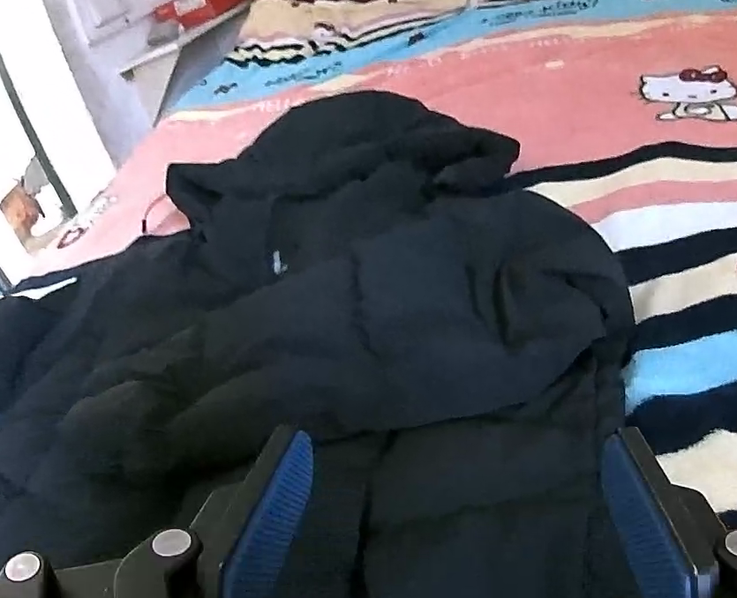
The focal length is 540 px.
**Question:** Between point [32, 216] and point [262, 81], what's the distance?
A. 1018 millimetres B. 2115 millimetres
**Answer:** B. 2115 millimetres

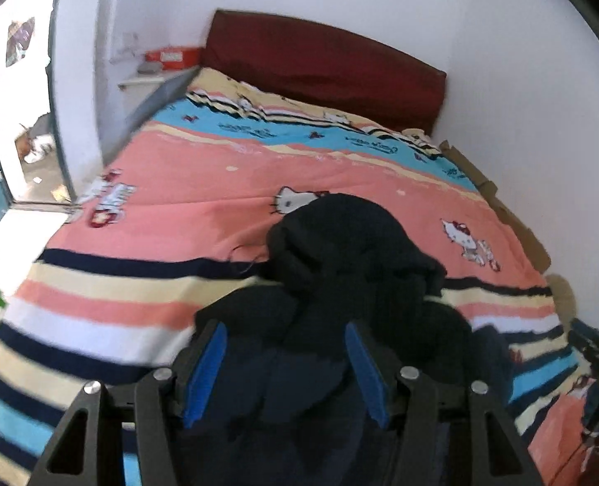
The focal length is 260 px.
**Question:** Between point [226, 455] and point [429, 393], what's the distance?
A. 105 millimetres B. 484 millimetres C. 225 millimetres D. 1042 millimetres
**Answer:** C. 225 millimetres

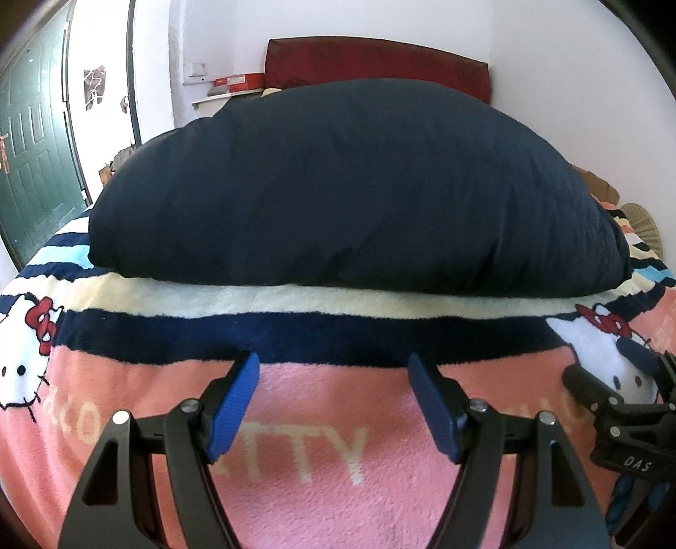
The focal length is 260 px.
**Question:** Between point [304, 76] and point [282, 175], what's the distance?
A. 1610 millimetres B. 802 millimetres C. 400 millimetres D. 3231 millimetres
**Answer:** A. 1610 millimetres

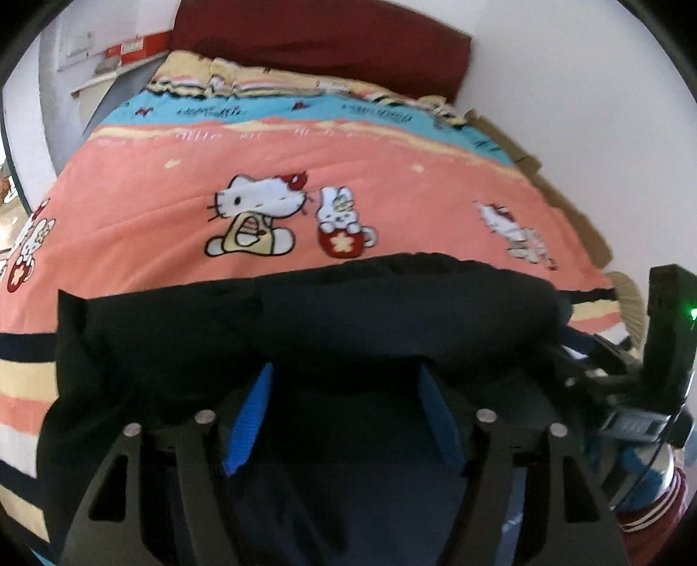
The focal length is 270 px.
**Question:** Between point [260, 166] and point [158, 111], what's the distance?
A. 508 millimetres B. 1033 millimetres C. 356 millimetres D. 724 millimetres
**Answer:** A. 508 millimetres

